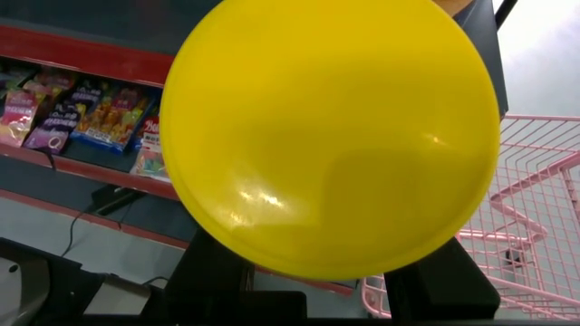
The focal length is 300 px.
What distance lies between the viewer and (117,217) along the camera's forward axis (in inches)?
45.30

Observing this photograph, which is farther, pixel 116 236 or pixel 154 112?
pixel 116 236

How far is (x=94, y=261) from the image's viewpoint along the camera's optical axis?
114.6 cm

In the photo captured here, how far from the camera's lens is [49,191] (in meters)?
1.181

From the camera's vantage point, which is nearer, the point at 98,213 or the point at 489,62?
the point at 489,62

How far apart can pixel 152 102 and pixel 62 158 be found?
267 mm

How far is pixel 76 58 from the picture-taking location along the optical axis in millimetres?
373

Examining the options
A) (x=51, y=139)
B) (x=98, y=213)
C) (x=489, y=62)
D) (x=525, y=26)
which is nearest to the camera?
(x=489, y=62)

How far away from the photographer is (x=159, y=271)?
1.115m

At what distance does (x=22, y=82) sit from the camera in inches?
34.77

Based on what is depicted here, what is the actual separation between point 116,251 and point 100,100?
62.3cm

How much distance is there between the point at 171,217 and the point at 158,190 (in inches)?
16.75

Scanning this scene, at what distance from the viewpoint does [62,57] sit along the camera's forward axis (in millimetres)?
377

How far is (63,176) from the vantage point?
3.951ft

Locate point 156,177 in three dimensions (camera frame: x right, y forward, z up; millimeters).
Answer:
(-328, 741, -35)

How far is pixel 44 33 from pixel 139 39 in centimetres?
12.4

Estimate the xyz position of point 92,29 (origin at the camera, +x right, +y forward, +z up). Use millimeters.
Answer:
(-244, 373, 166)
